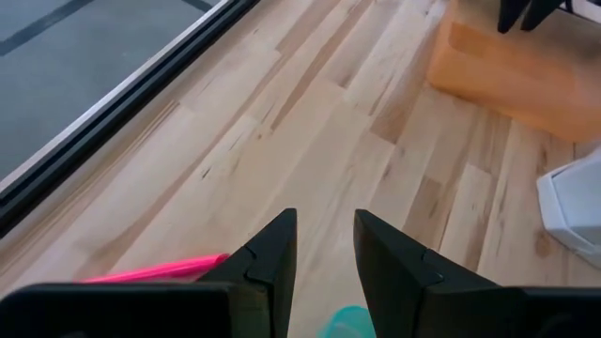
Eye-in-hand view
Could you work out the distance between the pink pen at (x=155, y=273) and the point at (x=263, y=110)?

21.0 centimeters

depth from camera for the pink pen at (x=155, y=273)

26.7 centimeters

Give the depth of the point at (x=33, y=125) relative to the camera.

123.8 centimeters

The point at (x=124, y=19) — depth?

157.9 centimeters

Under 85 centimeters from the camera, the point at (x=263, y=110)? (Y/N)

Y

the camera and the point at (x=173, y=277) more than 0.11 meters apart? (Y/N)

Y

